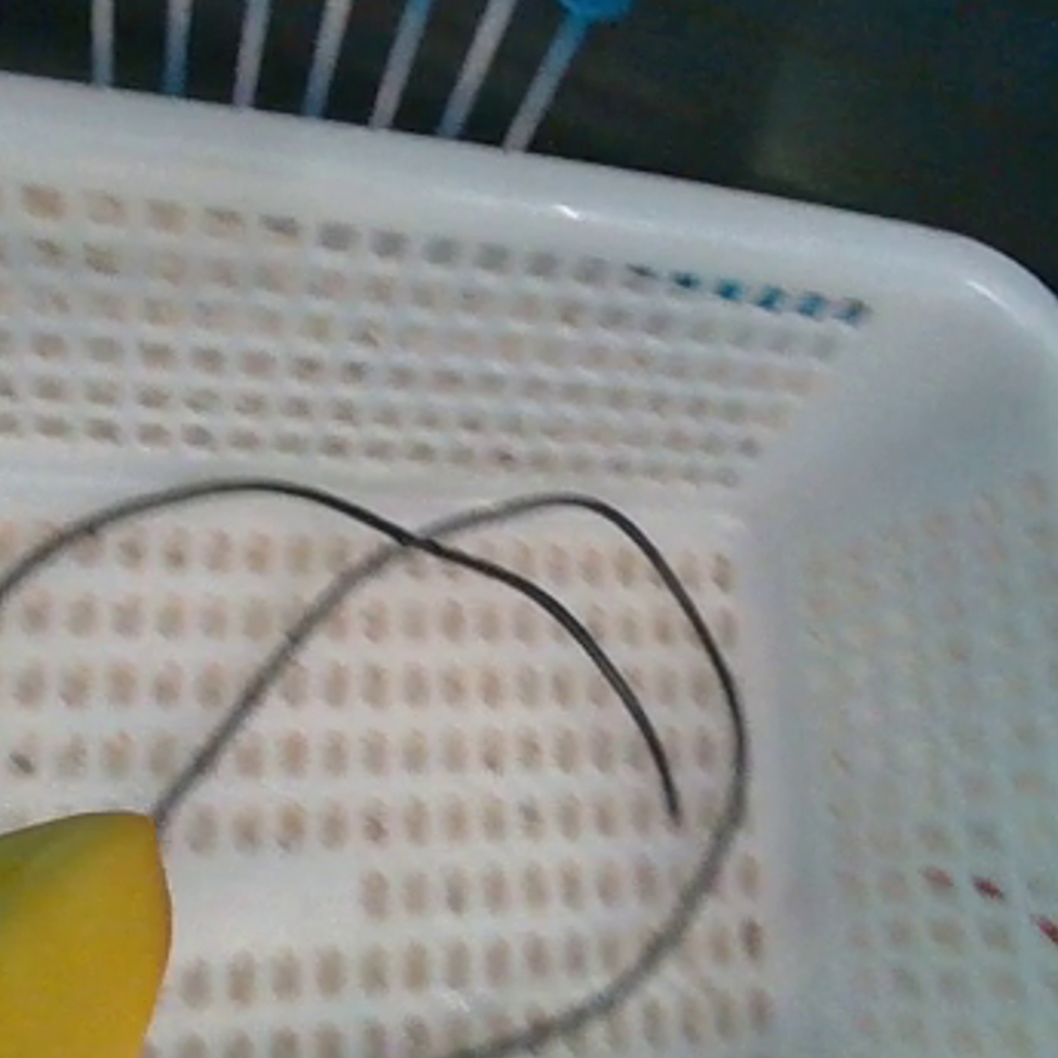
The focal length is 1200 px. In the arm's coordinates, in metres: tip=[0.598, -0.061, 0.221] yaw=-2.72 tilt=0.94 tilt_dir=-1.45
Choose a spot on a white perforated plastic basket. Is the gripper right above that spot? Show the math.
White perforated plastic basket: pixel (903, 633)
Spot straight below the gripper: (281, 927)
Gap right in the image ~ 0.134 m
Gap up in the image ~ 0.068 m
Image right, in the arm's axes = (cos(yaw), sin(yaw)) = (cos(-2.72), sin(-2.72)) = (-0.912, -0.409)
Image up, in the arm's axes = (-sin(yaw), cos(yaw)) = (0.409, -0.912)
Move = gap right * image right + gap up * image up = 0.134 * (-0.912, -0.409) + 0.068 * (0.409, -0.912) = (-0.094, -0.117) m
Goal = tip + move = (0.598, -0.061) + (-0.094, -0.117) = (0.504, -0.178) m
Length of the move = sqrt((-0.094)**2 + (-0.117)**2) = 0.150 m
Lined up (within 0.02 m)? 0.150 >= 0.02, so no
